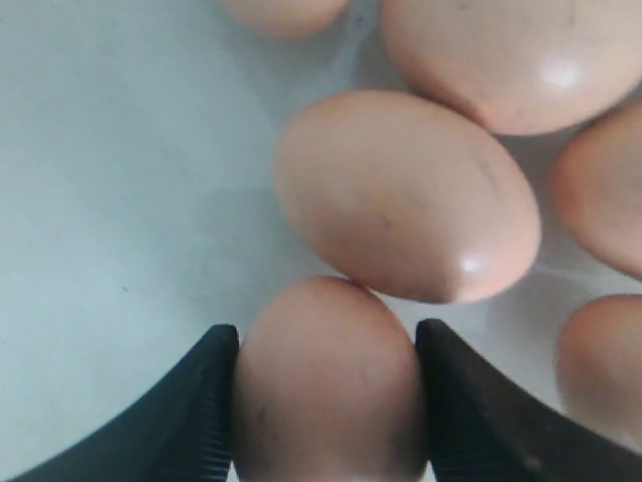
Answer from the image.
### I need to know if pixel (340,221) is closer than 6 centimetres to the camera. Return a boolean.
false

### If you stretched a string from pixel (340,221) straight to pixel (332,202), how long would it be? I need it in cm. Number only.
0.4

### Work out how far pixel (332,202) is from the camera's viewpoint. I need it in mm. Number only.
95

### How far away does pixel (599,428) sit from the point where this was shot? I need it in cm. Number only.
10.0

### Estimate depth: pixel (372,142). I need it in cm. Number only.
9.3

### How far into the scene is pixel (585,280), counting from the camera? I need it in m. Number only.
0.143

